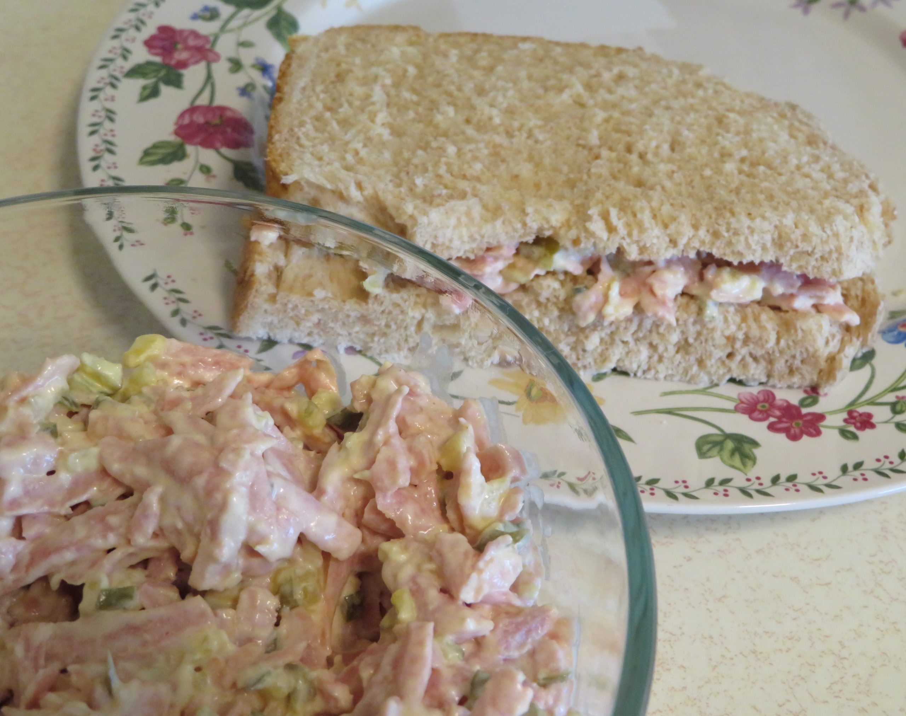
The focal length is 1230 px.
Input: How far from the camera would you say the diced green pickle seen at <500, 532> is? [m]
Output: About 0.164 m.
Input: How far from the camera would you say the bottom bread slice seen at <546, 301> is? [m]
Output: About 0.238 m.
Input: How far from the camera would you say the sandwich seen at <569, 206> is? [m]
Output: About 0.231 m.
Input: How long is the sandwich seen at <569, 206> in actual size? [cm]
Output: 11.8 cm end to end.
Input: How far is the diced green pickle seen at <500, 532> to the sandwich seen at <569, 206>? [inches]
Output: Roughly 3.4 in in a straight line.
